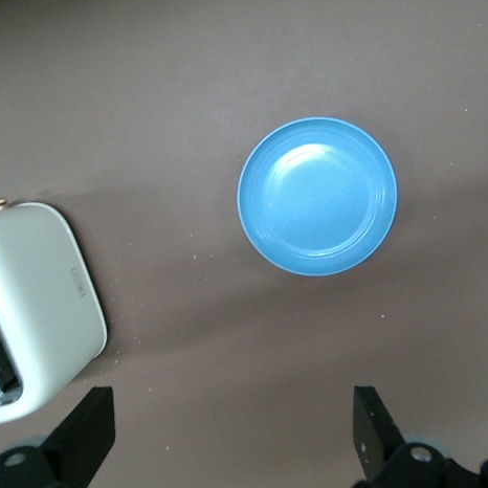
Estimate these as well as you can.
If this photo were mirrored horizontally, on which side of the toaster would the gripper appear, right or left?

Left.

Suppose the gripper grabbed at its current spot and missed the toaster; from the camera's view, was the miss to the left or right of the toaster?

Right.

